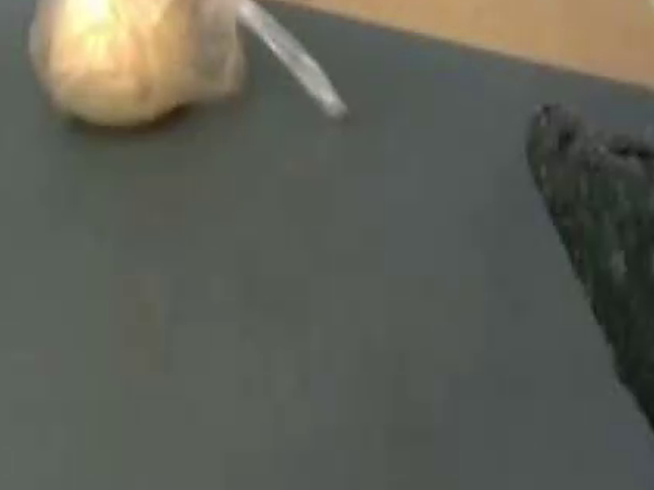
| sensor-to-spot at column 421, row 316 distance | 11.5in |
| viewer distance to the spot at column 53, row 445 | 9.4in |
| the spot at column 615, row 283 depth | 4.6in |
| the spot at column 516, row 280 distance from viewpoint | 12.2in |
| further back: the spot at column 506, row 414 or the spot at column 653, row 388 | the spot at column 506, row 414 |
